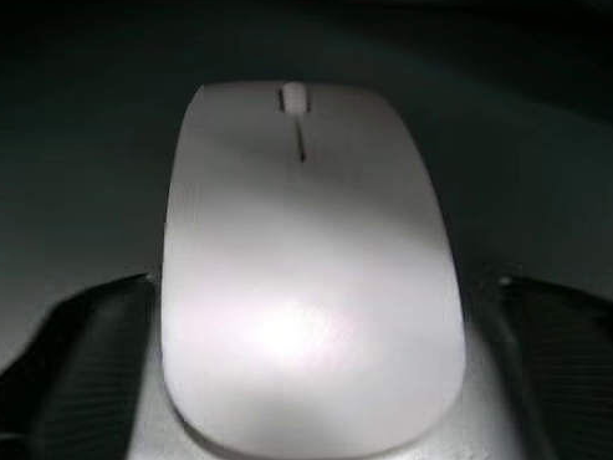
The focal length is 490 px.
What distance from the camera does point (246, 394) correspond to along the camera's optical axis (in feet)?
0.257

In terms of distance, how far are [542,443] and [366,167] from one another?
0.064 metres

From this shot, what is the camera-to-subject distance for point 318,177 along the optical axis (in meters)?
0.105

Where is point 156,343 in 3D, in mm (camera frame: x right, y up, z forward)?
(-28, -21, 91)

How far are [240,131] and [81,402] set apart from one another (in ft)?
0.226

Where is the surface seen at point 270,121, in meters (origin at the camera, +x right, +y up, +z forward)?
(-0.009, 0.026, 0.116)

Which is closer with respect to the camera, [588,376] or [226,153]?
[588,376]

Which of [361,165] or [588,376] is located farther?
[361,165]

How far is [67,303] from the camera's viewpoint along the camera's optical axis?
0.075m

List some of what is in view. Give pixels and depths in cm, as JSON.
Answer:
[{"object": "mouse", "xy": [308, 270], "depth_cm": 9.1}]

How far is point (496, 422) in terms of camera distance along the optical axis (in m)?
0.093

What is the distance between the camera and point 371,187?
0.346ft

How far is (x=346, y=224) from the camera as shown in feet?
0.321

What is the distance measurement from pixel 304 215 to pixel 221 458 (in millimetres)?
47

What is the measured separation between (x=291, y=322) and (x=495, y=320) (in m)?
0.047

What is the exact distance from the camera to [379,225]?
98mm

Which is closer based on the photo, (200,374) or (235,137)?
(200,374)

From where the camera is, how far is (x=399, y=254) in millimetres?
94
